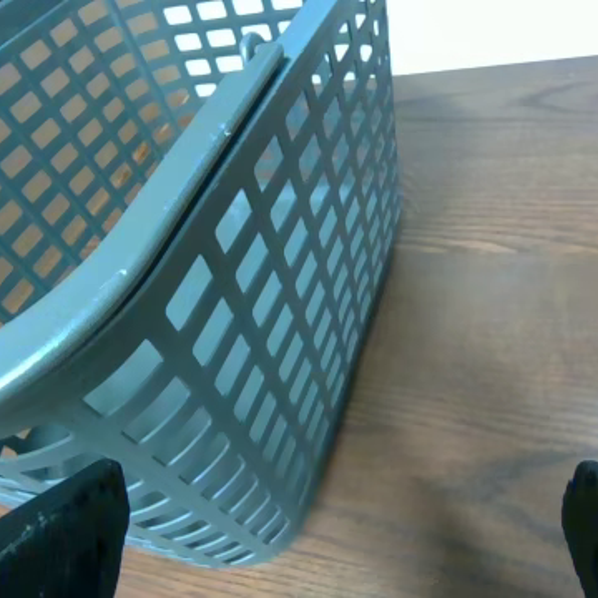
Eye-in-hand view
In the wrist camera image, what side-to-side and up-down translation aligns the tool tip with the basket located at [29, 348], in centimeters? A rough figure will do.
Answer: 7 centimeters to the left and 1 centimeter up
How far must the jaws travel forward to reach the level of the basket, in centimeters? A rough figure will do.
Answer: 3 centimeters
